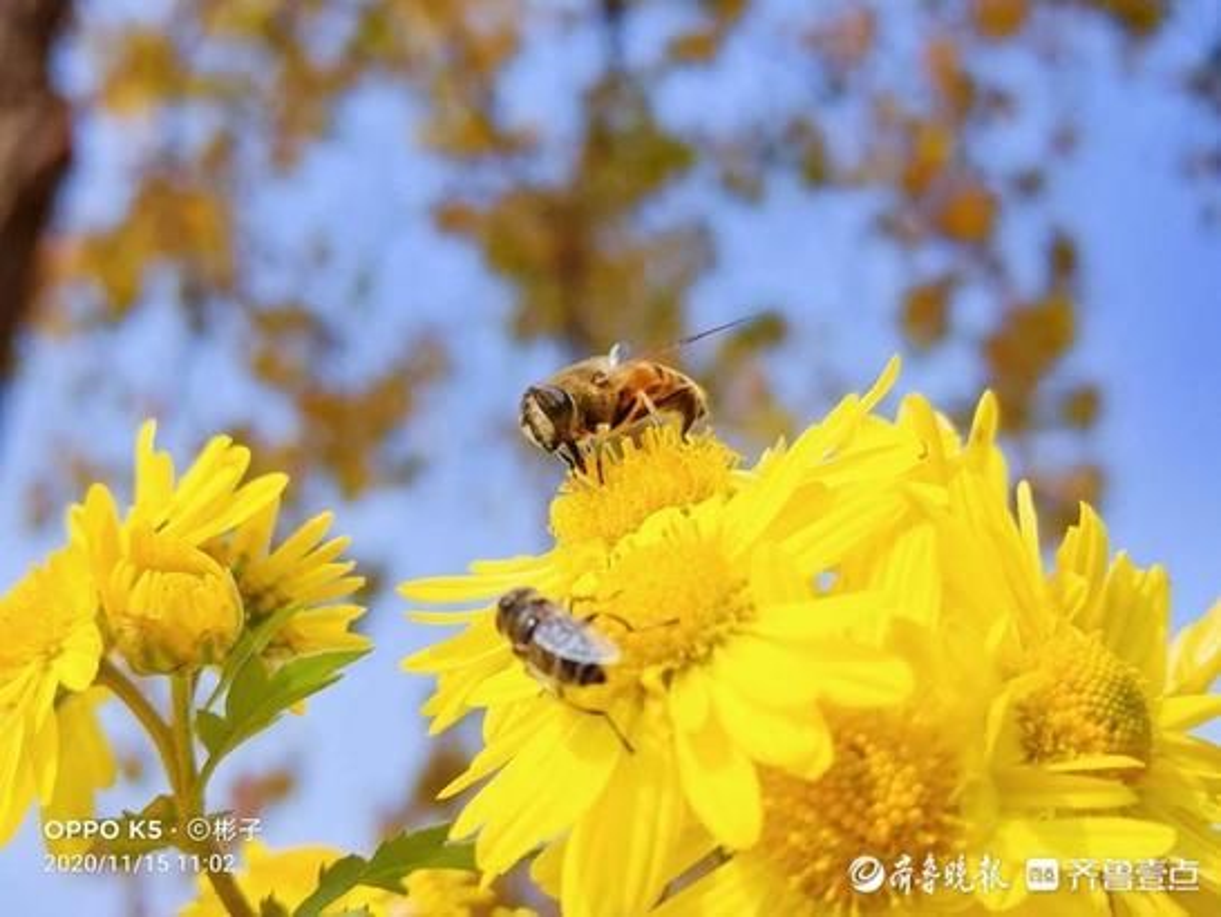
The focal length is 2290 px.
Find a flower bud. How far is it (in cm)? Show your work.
Location: (171, 604)
Opposite edges: (133, 531), (204, 665)
Apparent span = √((204 - 133)² + (665 - 531)²) = 152 px
Real span ≈ 1.2 cm
Depth = focal length × real span / apparent span = 2290 × 1.2 / 152 = 18.1 cm
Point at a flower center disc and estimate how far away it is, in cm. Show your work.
Location: (862, 808)
Opposite edges: (781, 873), (942, 745)
Apparent span = √((942 - 781)² + (873 - 745)²) = 206 px
Real span ≈ 1.4 cm
Depth = focal length × real span / apparent span = 2290 × 1.4 / 206 = 15.6 cm
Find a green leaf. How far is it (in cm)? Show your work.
Location: (267, 698)
Opposite edges: (202, 739), (365, 649)
Apparent span = √((365 - 202)² + (739 - 649)²) = 186 px
Real span ≈ 1.5 cm
Depth = focal length × real span / apparent span = 2290 × 1.5 / 186 = 18.5 cm
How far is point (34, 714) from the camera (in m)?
0.184
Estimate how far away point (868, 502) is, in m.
0.156
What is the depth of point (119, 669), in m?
0.187
